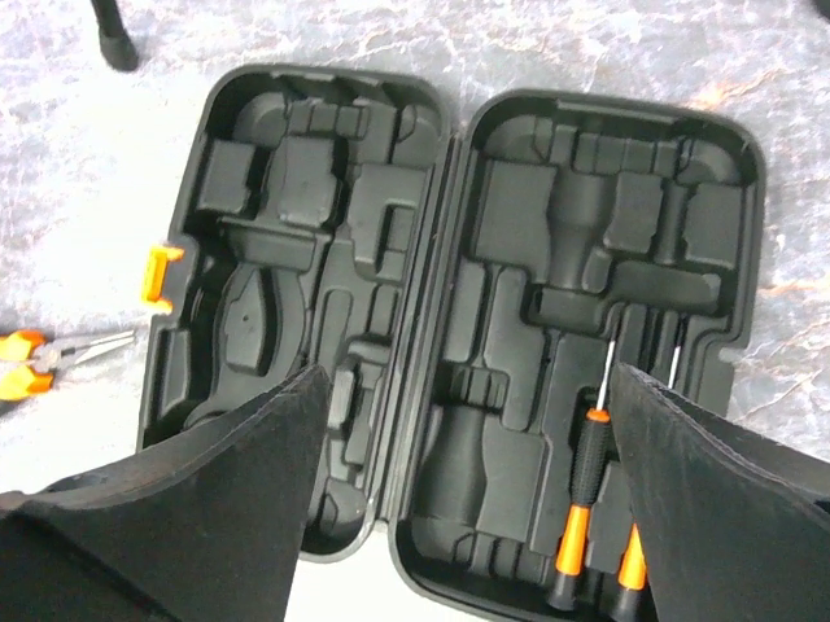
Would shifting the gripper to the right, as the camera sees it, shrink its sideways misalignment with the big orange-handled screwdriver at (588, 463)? Yes.
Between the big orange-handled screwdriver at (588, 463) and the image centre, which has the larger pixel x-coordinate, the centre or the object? The object.
